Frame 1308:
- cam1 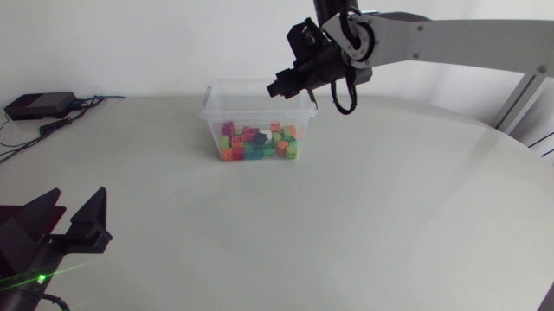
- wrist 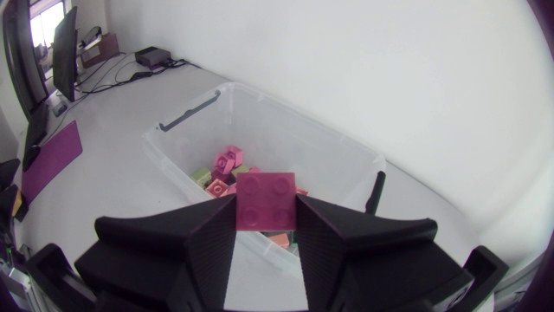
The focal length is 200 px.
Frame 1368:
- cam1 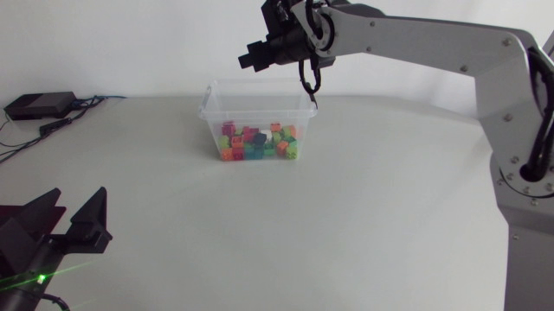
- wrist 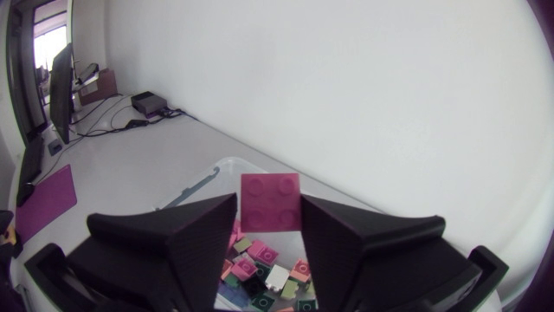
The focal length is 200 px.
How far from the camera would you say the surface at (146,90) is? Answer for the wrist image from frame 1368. ~1.017 m
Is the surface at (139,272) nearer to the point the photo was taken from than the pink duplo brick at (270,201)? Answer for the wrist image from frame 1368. Yep
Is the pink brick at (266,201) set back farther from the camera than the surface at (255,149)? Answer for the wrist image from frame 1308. Nope
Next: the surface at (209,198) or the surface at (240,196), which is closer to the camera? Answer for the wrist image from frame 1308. The surface at (240,196)
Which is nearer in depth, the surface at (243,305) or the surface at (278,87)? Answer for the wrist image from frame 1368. The surface at (243,305)
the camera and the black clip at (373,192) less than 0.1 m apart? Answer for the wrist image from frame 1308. Nope
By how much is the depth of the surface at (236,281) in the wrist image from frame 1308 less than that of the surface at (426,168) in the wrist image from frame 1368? 0.098 m
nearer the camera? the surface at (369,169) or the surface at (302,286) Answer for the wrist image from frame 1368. The surface at (302,286)
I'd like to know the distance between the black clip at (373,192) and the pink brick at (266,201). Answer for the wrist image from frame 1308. ~0.146 m
